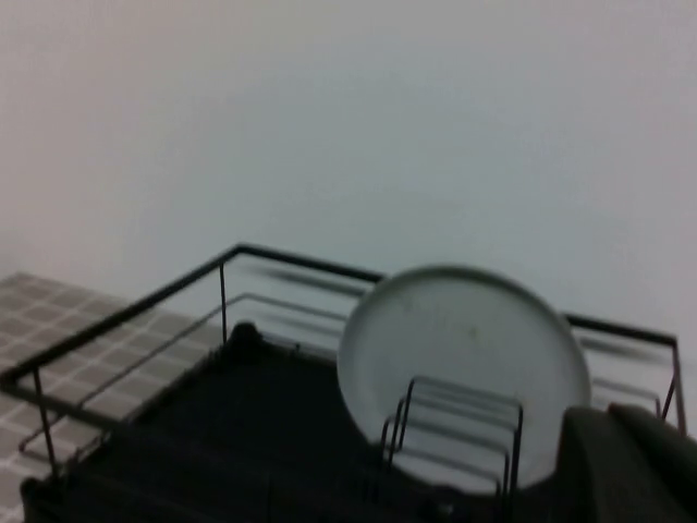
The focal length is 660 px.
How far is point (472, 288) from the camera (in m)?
0.518
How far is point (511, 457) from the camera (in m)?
0.501
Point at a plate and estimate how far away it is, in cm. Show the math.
Location: (468, 309)
Edges: (409, 473), (511, 281)
Apparent size = √((511 − 409)² + (473 − 281)²) = 217 px
Physical size ≈ 16.8 cm
Depth = focal length × physical size / apparent size = 660 × 16.8 / 217 = 51.1 cm
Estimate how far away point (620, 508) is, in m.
0.084
